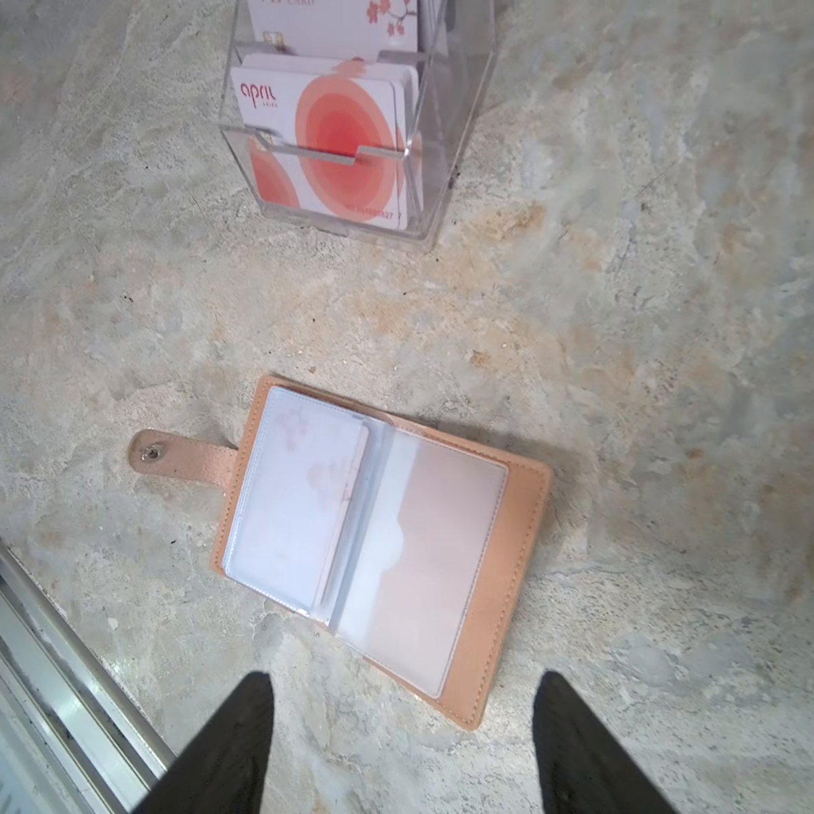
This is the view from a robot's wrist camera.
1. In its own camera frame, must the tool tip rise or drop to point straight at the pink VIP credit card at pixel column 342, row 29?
Up
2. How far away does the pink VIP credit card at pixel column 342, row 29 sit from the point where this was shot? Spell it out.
Nineteen centimetres
